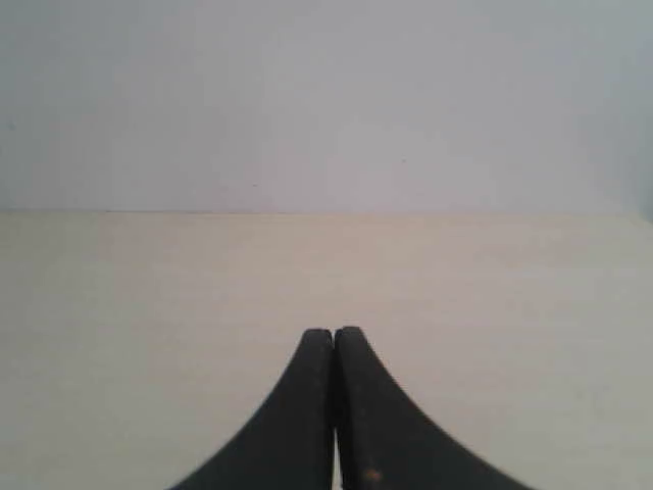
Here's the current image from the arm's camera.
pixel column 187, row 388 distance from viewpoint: 39.6 cm
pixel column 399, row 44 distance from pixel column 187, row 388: 42.9 cm
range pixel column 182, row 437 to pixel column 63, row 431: 8.6 cm
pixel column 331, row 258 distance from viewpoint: 58.1 cm
